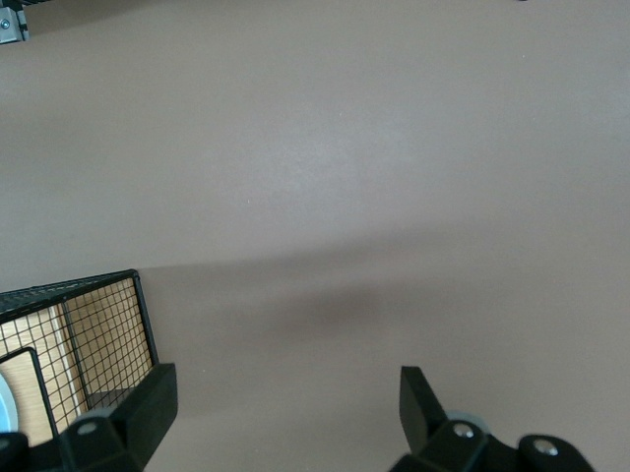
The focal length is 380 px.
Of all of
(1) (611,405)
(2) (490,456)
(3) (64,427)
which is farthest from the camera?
(1) (611,405)

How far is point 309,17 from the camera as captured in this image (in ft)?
1.576

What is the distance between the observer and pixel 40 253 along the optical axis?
1.707 feet

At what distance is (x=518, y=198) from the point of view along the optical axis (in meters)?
0.493

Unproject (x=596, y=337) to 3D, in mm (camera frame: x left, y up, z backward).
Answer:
(-375, -135, -508)

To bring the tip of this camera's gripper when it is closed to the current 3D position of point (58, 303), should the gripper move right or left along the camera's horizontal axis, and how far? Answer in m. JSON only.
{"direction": "left", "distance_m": 0.242}

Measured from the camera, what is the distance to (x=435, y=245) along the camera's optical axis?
19.78 inches

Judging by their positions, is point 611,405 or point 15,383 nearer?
point 15,383

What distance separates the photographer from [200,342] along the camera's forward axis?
0.526 meters

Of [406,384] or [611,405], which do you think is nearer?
[406,384]

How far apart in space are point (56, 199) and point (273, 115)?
31.6cm

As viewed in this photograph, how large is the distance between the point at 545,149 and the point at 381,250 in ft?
0.810

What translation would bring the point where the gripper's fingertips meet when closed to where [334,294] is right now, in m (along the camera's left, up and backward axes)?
(-0.033, -0.017, -0.349)

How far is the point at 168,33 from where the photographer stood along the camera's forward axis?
0.488 metres

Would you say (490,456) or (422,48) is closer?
(490,456)

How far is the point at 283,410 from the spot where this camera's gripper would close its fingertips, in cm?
41.3

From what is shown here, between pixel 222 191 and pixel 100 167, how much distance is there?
0.552ft

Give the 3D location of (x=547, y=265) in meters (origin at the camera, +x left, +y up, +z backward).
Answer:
(-0.305, -0.036, -0.500)

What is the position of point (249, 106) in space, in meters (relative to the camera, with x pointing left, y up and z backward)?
(0.088, 0.170, -0.493)

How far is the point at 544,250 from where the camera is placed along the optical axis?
499 mm

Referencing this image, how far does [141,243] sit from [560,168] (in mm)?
563

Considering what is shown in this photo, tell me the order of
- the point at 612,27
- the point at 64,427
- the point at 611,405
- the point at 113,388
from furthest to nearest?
the point at 611,405 → the point at 612,27 → the point at 113,388 → the point at 64,427

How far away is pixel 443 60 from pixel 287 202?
0.268 m

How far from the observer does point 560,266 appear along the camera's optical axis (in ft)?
1.641

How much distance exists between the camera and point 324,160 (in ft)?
1.630

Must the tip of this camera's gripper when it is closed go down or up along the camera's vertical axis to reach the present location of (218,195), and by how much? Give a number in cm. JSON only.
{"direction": "up", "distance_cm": 11.6}

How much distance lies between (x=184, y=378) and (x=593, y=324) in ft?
1.846
